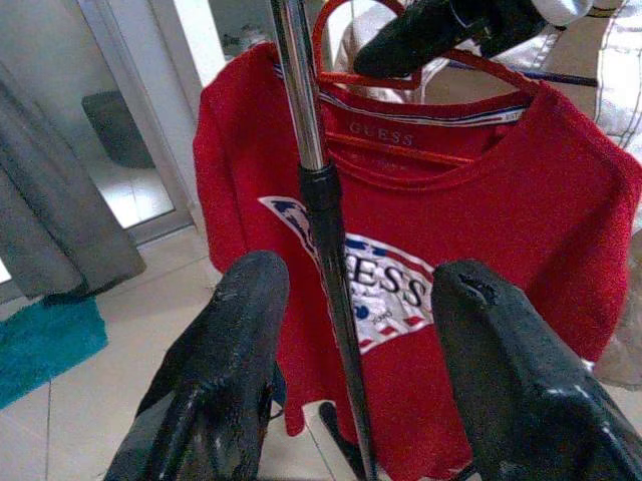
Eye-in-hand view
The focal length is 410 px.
Comparing how far point 47,158 and point 228,294 are from the camera, the nearer is point 228,294.
Comparing how far point 606,33 and point 156,61 are from the camera, the nearer is point 606,33.
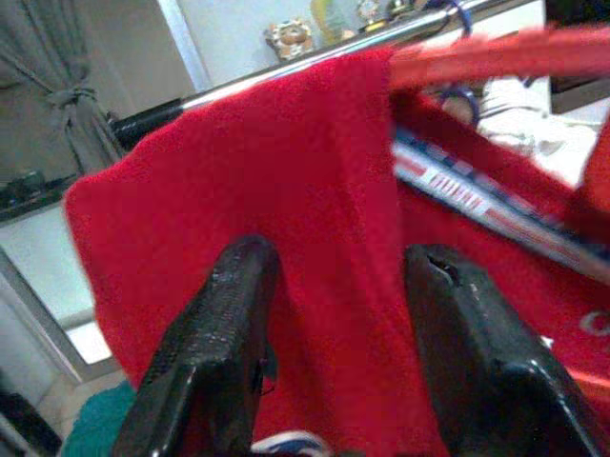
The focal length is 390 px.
Comparing how far point 55,23 and point 331,357 are from the camera, the nearer is point 331,357.
Comparing how far point 465,61 and point 449,213 are from the camera, the nearer is point 465,61.
